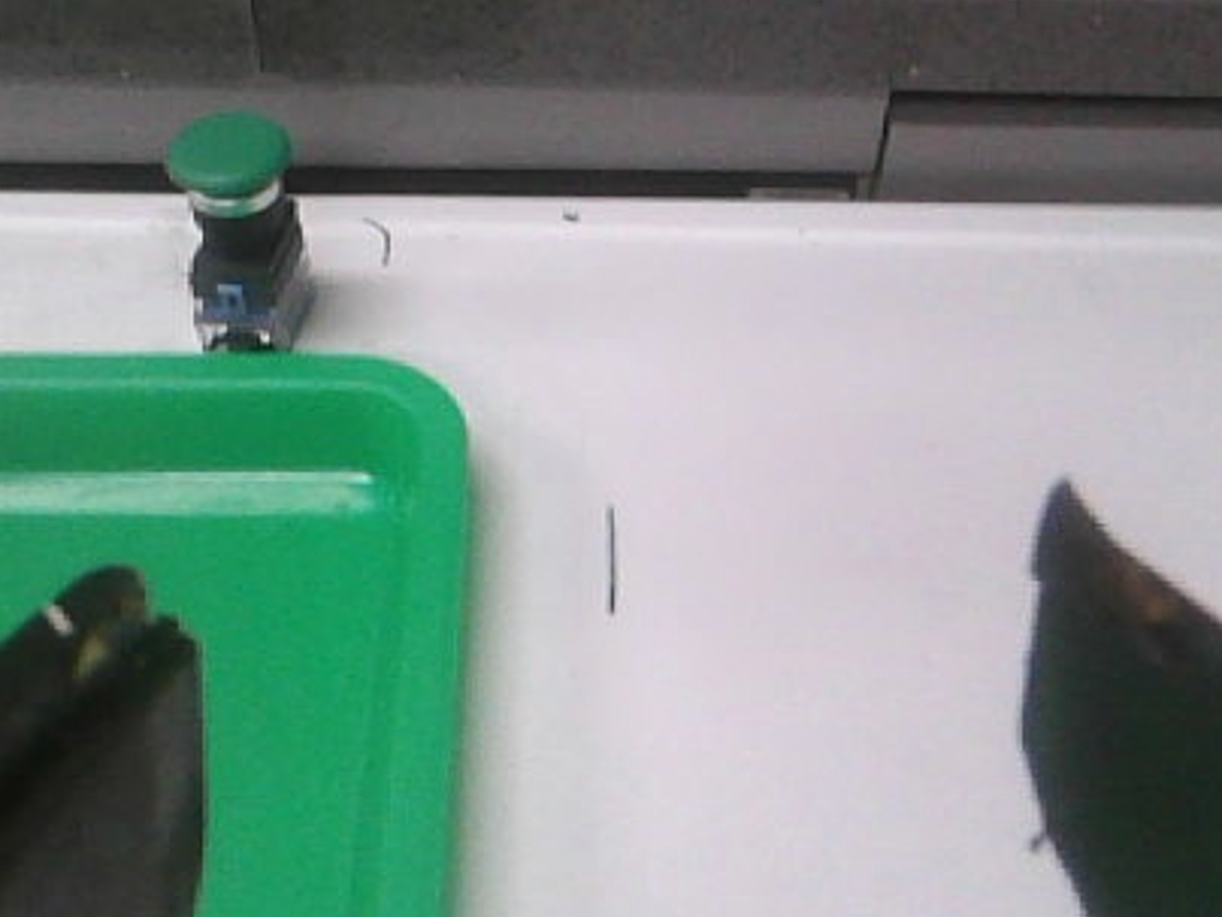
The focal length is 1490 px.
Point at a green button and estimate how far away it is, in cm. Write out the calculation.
Pixel: (228, 155)
Edges: (167, 155), (288, 155)
Apparent size = 288 - 167 = 121 px
Real size ≈ 3.7 cm
Distance from the camera = focal length * real size / apparent size = 1490 * 3.7 / 121 = 45.6 cm
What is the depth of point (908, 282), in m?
0.538
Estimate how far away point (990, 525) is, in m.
0.454
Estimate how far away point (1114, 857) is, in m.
0.100
